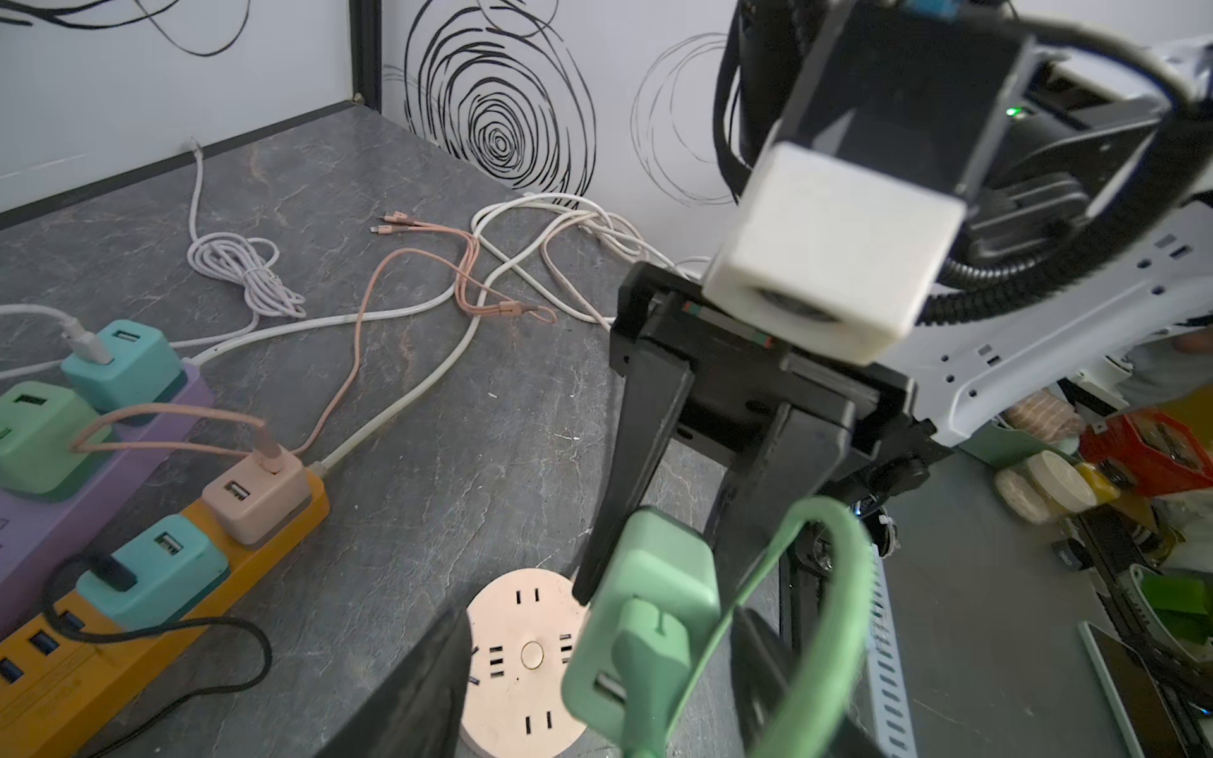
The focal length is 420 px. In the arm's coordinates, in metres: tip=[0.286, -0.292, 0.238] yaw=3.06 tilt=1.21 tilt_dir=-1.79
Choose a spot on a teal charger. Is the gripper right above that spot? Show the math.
Teal charger: pixel (174, 561)
Where the gripper would land: (598, 630)
Gap right in the image ≈ -0.153 m
Gap up in the image ≈ 0.051 m
Image right, in the arm's axes = (cos(yaw), sin(yaw)) = (cos(3.06), sin(3.06)) = (-0.997, 0.082)
Image up, in the arm's axes = (-sin(yaw), cos(yaw)) = (-0.082, -0.997)
Move = gap right × image right + gap up × image up = -0.153 × (-0.997, 0.082) + 0.051 × (-0.082, -0.997) = (0.148, -0.063) m
New position = tip + move = (0.286, -0.292) + (0.148, -0.063) = (0.434, -0.355) m
Length of the move = √(0.148² + (-0.063)²) = 0.161 m
Lined up (within 0.02 m)? 0.161 ≥ 0.02, so no
